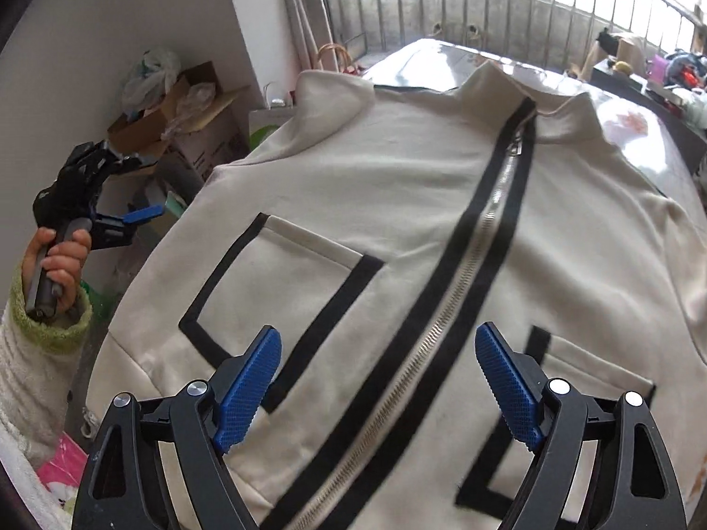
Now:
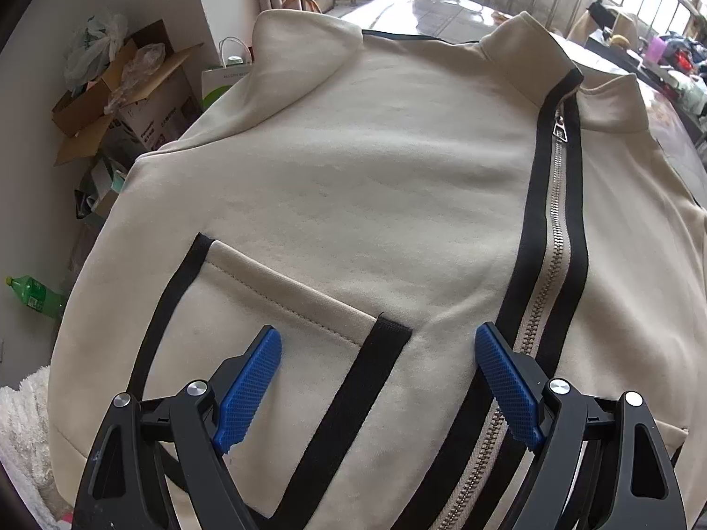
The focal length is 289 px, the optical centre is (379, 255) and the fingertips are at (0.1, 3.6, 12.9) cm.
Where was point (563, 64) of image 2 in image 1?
[517, 98]
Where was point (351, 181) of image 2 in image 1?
[356, 184]
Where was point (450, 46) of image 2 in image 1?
[436, 93]
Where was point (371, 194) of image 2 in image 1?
[368, 192]
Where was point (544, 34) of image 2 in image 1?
[502, 77]
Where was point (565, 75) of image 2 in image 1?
[519, 106]
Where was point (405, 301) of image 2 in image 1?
[381, 246]
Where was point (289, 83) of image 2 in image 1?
[321, 125]
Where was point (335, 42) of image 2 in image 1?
[353, 95]
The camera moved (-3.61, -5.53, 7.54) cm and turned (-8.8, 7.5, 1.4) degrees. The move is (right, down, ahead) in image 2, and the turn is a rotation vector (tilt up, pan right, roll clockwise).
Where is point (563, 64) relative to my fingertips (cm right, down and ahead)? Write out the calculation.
Same point in image 1: (517, 98)
Lens distortion: too large to triangulate
Depth: about 15.9 cm
Right of the camera: about 14.9 cm
Down from the camera: about -15.5 cm
From the fingertips = (right, down, depth) - fingertips = (14.9, -15.5, 15.9) - (0.1, 3.6, 12.9) = (14.8, -19.1, 3.0) cm
Would closing now pinch that exact spot? no
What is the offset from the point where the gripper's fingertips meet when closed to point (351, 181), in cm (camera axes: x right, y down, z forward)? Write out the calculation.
Same point in image 1: (356, 184)
Lens distortion: small
With the camera's turn undone = (356, 184) rotated by (8.8, -7.5, -1.4) degrees = (313, 134)
Shift in y = 134 - 181 = -47 px
Pixels from centre = 134 - 255 = -121 px
Depth = (focal length * move down - pixels from centre * move ahead) / shift = (289 * (-5.53) - (-121) * 7.54) / (-47) = (-1598.17 - (-912.34)) / (-47) = -685.83 / (-47) = 14.6 cm
Right of the camera: about -1.5 cm
Down from the camera: about -3.9 cm
From the fingertips = (right, down, depth) - fingertips = (-1.5, -3.9, 14.6) - (0.1, 3.6, 12.9) = (-1.6, -7.5, 1.7) cm
Would closing now pinch that exact spot? no
